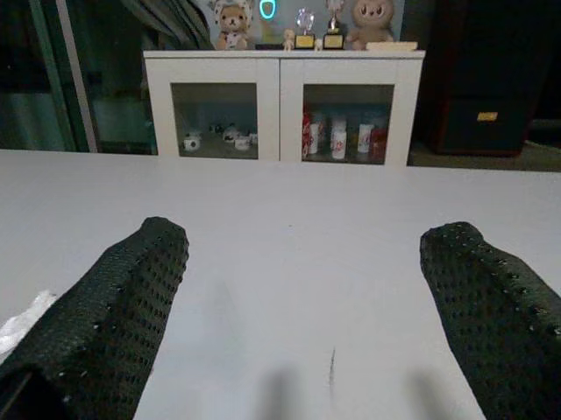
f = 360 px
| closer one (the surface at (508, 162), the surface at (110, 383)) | surface at (110, 383) |
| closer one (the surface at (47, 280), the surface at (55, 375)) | surface at (55, 375) |
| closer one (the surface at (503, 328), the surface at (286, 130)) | surface at (503, 328) |
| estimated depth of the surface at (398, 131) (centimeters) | 90.9 |
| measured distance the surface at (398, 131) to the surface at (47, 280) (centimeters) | 83.9 |
